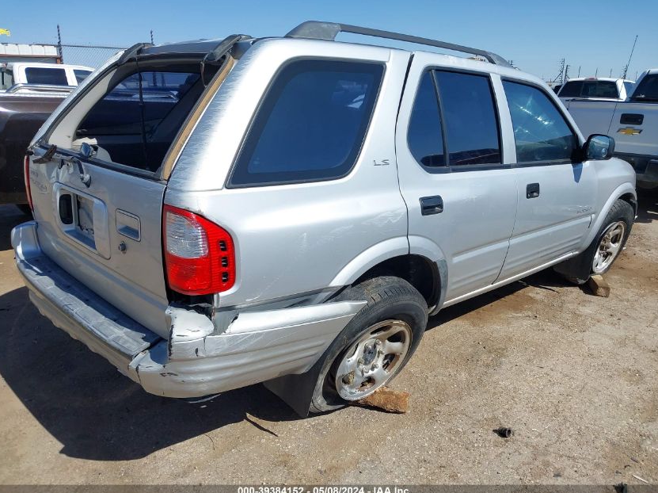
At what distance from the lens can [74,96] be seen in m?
2.98

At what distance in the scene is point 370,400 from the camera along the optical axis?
2.83 m

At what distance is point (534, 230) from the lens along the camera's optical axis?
11.6 ft

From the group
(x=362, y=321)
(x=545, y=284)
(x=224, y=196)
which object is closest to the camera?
(x=224, y=196)

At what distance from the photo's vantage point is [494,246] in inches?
127

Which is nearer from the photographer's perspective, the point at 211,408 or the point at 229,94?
the point at 229,94

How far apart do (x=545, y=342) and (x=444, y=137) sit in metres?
1.83

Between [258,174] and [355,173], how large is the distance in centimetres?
50

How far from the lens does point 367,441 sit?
8.53 ft

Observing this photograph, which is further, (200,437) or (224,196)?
(200,437)

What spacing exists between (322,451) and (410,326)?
0.83m

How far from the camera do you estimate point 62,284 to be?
2603 mm

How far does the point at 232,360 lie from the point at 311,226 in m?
0.64

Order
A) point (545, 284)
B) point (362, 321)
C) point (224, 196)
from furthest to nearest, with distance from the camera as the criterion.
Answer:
1. point (545, 284)
2. point (362, 321)
3. point (224, 196)

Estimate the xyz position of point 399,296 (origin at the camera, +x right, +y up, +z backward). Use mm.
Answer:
(368, -263, -2602)

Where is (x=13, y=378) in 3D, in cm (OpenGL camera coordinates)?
(-190, -79, -299)

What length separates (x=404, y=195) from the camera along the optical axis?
2.51 metres

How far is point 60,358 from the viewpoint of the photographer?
3.20 m

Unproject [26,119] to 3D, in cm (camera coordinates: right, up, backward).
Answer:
(-285, 120, -469)

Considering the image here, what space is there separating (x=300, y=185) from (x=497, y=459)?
1.69m

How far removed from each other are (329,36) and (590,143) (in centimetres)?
236

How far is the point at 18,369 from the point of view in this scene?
308cm

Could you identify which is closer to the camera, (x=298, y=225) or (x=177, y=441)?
(x=298, y=225)
